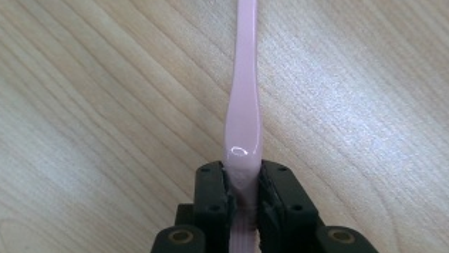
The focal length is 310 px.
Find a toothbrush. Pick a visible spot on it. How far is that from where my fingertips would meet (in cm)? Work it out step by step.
Where the fingertips would meet: pixel (238, 186), depth ≈ 11.2 cm
Toothbrush: pixel (242, 158), depth ≈ 9.1 cm
Forward = object depth − fingertip depth = 9.1 − 11.2 = -2.1 cm
Right of the fingertips ≈ 0.0 cm
Down from the fingertips ≈ -1.0 cm
Total distance = √(forward² + right² + down²) = √((-2.1)² + 0.0² + (-1.0)²) = 2.3 cm
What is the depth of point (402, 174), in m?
0.130
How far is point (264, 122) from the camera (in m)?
0.133
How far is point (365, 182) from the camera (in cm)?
13.2
